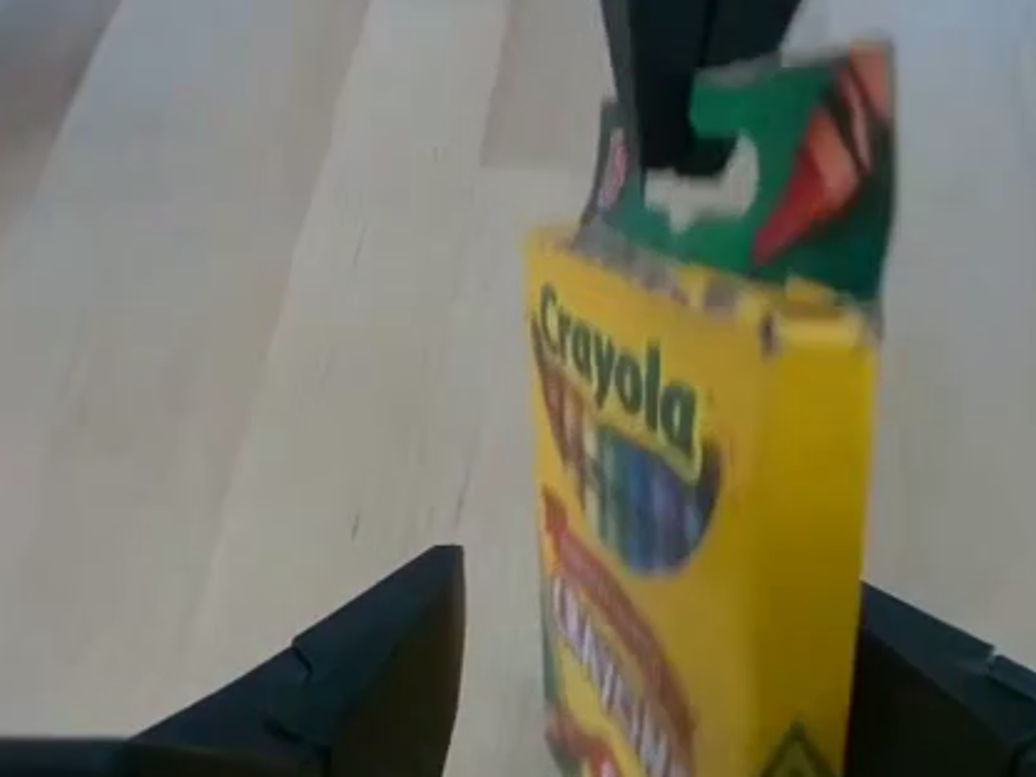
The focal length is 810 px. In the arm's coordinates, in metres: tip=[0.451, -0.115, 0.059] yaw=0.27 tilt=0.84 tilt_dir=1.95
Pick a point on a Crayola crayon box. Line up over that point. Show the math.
Crayola crayon box: pixel (706, 489)
Going straight down, the gripper lands at: (612, 584)
Offset right in the picture ≈ 0.009 m
Offset up in the picture ≈ -0.004 m
Picture right, in the arm's axes = (cos(yaw), sin(yaw)) = (cos(0.27), sin(0.27)) = (0.964, 0.267)
Picture up, in the arm's axes = (-sin(yaw), cos(yaw)) = (-0.267, 0.964)
Move = offset right × picture right + offset up × picture up = 0.009 × (0.964, 0.267) + (-0.004) × (-0.267, 0.964) = (0.010, -0.001) m
New position = tip + move = (0.451, -0.115) + (0.010, -0.001) = (0.461, -0.116) m
Length of the move = √(0.010² + (-0.001)²) = 0.010 m
Lined up before the move (within 0.02 m)? 0.010 < 0.02, so yes
